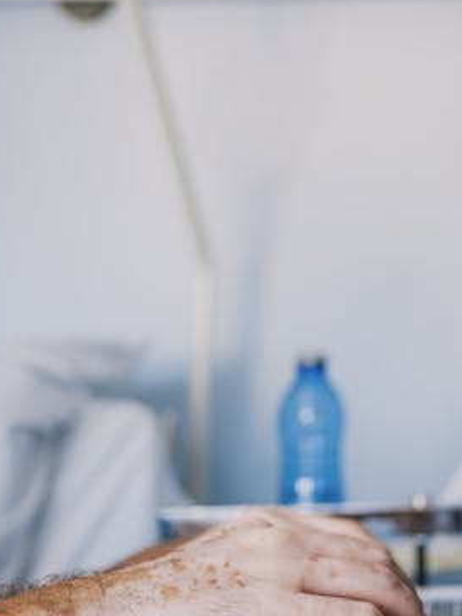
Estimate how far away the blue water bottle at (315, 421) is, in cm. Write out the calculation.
Edge pixels: (311, 356), (310, 506)
Real size ≈ 25.6 cm
Size in the image = √((311 - 310)² + (506 - 356)²) = 150 px
Focal length ≈ 1170 px
Distance = focal length × real size / size in the image = 1170 × 25.6 / 150 = 199.7 cm
